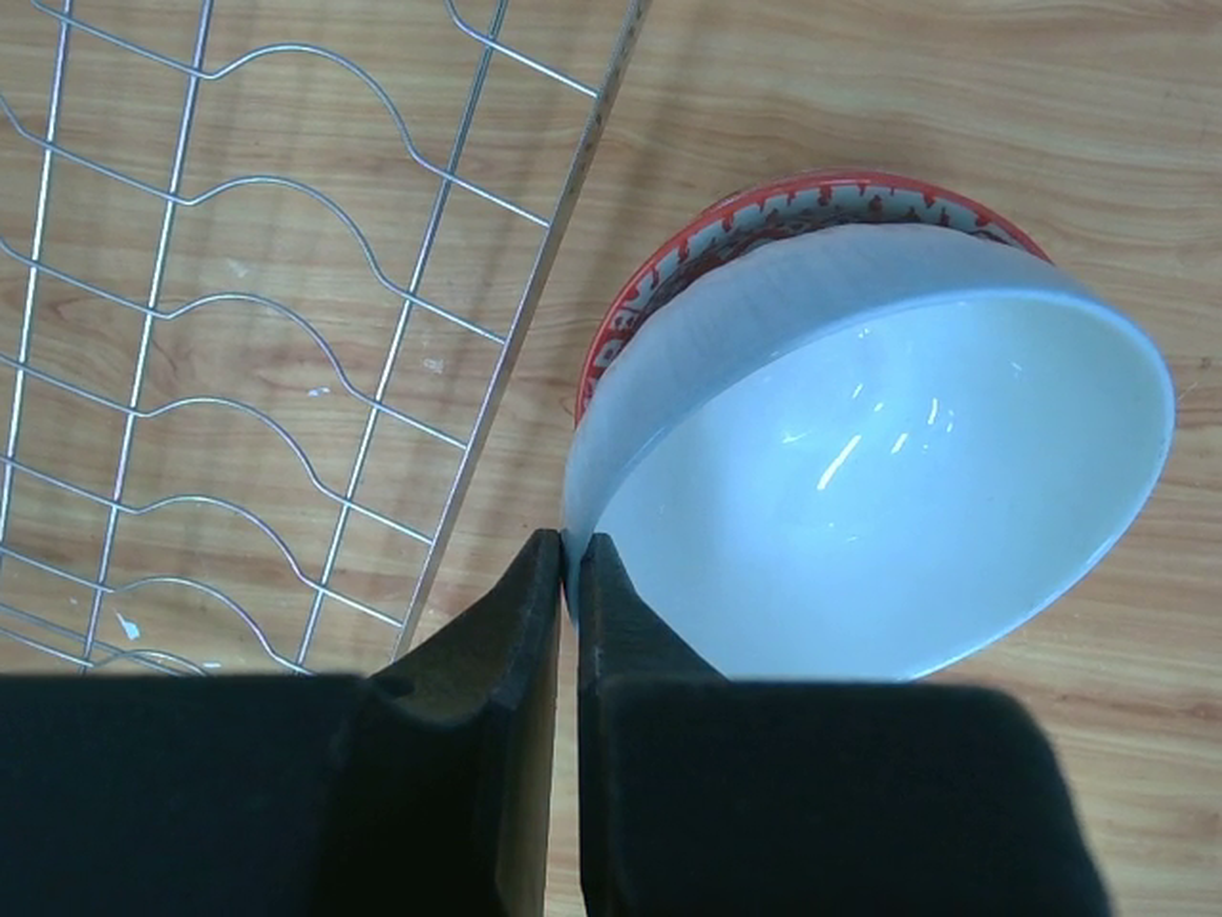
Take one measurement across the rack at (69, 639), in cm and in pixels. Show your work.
True size: about 22.5 cm
Edge pixels: (323, 46), (323, 608)
Apparent size = 608 - 46 = 562 px
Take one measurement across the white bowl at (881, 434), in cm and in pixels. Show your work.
True size: about 11.7 cm
Edge pixels: (571, 452), (1167, 452)
Apparent size = 1167 - 571 = 596 px
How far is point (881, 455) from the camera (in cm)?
18.2
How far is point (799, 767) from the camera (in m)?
0.032
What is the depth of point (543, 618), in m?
0.101
